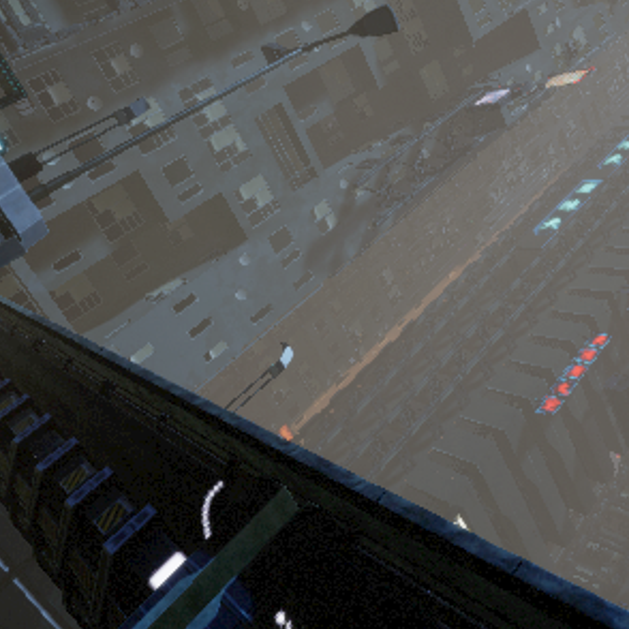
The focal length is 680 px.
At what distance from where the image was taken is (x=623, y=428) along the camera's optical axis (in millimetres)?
50946

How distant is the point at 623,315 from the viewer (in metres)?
52.2

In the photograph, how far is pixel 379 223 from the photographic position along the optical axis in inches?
1495

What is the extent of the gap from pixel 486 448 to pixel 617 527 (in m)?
26.7

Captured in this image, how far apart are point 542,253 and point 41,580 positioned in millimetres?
46246

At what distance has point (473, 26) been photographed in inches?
1545

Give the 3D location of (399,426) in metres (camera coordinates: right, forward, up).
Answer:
(6.38, 51.38, -7.82)

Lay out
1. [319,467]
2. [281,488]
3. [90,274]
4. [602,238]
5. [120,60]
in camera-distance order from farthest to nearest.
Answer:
[602,238], [90,274], [120,60], [281,488], [319,467]

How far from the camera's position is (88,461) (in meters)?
9.99

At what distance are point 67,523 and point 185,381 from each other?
90.3 ft

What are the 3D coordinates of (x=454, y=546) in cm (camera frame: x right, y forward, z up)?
(95, 477, -149)

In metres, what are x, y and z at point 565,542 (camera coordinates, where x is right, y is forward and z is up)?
(18.25, 50.66, -16.06)

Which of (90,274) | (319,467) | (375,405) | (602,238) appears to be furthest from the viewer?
(602,238)

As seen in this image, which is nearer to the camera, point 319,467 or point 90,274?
point 319,467

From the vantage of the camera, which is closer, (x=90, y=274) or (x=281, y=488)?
(x=281, y=488)

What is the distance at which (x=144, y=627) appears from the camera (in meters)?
6.53

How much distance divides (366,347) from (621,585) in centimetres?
3133

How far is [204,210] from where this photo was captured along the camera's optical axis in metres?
38.6

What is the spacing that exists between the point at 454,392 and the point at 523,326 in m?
9.33

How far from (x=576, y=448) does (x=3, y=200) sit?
1826 inches

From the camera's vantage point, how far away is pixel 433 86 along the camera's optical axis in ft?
138

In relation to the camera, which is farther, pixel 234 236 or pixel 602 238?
pixel 602 238

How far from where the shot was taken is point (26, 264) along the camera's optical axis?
103 feet
